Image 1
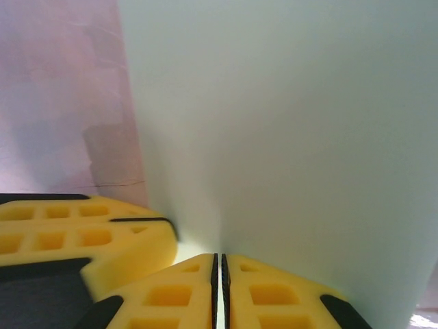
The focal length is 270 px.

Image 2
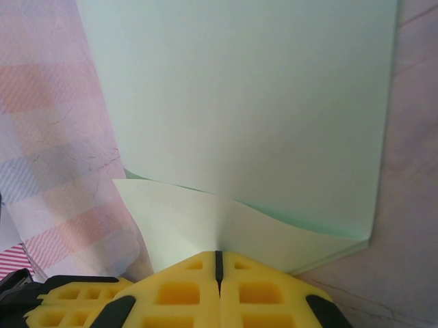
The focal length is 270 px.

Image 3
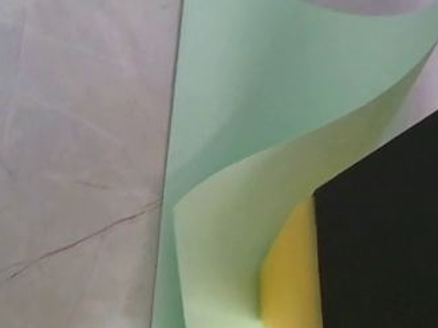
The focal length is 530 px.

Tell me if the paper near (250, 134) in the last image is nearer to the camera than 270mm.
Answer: yes
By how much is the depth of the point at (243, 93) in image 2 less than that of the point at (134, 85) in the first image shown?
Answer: 24mm
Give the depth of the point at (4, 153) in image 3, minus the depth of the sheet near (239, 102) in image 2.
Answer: 30mm
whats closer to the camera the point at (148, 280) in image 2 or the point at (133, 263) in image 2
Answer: the point at (148, 280) in image 2
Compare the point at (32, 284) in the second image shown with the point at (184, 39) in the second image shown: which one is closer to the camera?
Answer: the point at (184, 39) in the second image shown
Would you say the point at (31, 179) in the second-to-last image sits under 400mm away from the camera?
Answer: yes
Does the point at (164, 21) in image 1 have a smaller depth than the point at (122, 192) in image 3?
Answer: yes
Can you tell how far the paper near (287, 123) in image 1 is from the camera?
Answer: around 70mm
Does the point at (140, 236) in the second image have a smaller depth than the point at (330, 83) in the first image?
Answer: no
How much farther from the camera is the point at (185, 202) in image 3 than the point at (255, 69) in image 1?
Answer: 52mm
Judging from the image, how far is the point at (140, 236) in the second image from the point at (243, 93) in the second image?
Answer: around 100mm
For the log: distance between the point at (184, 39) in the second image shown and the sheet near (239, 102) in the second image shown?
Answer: around 23mm
